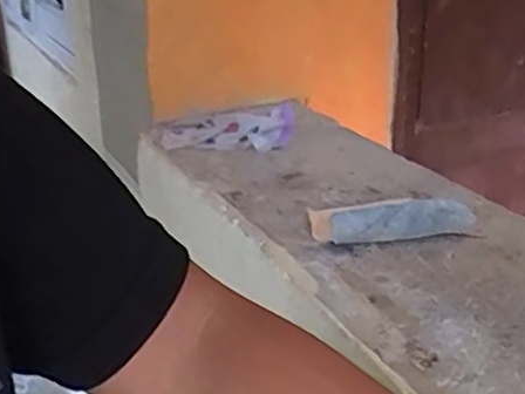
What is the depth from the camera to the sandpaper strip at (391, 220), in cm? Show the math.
Edge pixels: (311, 229), (474, 213)
Physical span across the view ≈ 13.0 cm
Span in the image = √((474 - 311)² + (229 - 213)²) = 164 px
Focal length ≈ 710 px
Depth = focal length × physical span / span in the image = 710 × 13.0 / 164 = 56.3 cm
